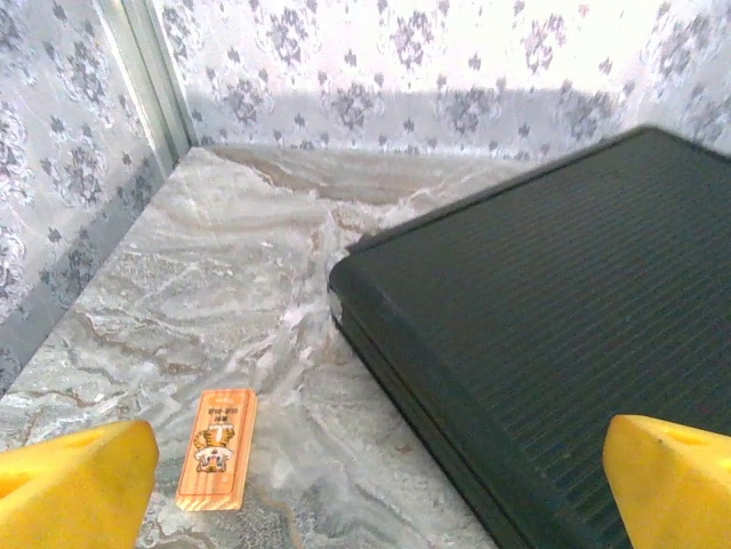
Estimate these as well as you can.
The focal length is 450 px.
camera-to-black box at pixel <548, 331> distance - 0.212m
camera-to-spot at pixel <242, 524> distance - 0.217m
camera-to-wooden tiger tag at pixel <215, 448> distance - 0.231m
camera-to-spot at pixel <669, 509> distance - 0.074m
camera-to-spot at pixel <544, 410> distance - 0.184m
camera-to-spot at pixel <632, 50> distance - 0.387m
